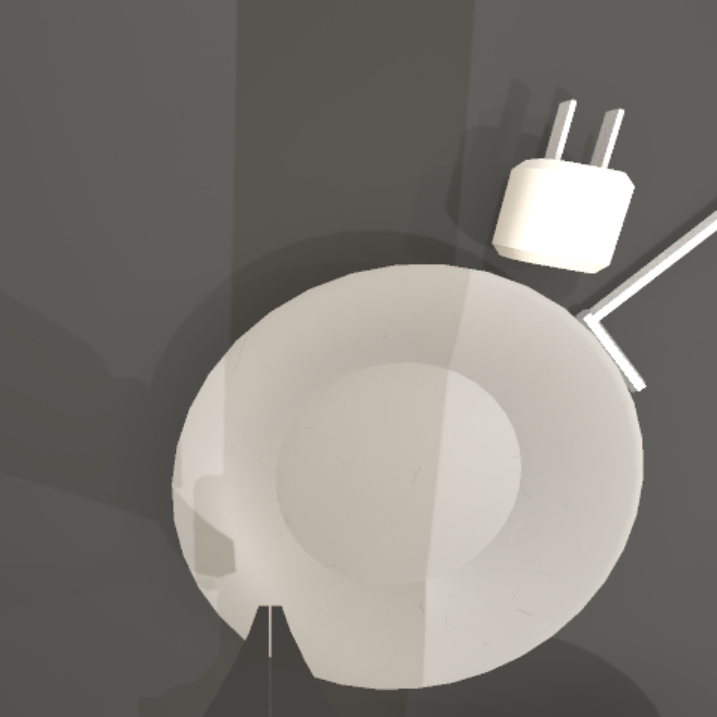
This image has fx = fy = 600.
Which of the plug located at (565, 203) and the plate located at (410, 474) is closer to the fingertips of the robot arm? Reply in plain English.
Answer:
The nearer one: the plate.
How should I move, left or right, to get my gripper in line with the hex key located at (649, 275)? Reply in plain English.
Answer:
right
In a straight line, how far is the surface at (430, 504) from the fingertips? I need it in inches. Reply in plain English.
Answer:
Around 2.5in to the surface at (430, 504).
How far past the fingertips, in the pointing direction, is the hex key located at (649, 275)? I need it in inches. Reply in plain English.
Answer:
About 1.0in along the axis.
